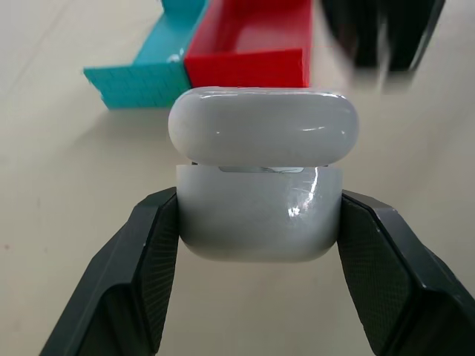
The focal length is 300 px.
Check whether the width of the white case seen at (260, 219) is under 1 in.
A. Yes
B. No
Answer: B.
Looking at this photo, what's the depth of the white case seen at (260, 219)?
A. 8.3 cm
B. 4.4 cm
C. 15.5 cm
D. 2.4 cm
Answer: A.
